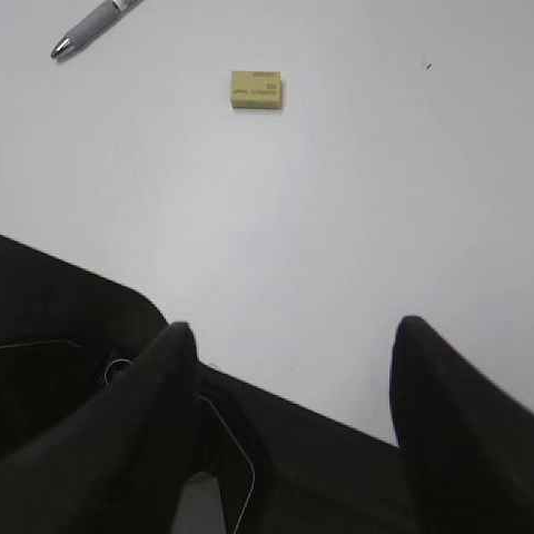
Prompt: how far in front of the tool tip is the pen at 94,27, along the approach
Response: 294 mm

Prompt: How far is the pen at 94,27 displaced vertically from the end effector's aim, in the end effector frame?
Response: Up 55 mm

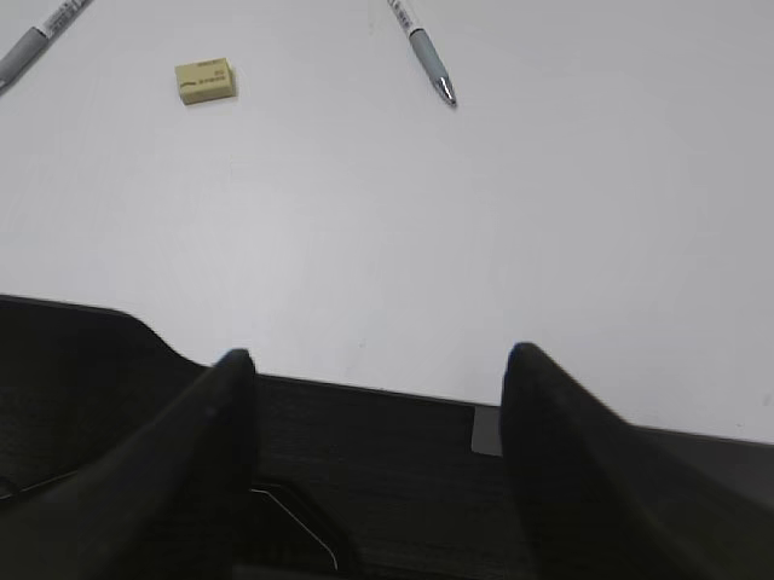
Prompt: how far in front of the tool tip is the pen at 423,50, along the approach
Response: 296 mm

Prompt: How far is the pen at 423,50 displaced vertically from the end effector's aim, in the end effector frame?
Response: Up 43 mm

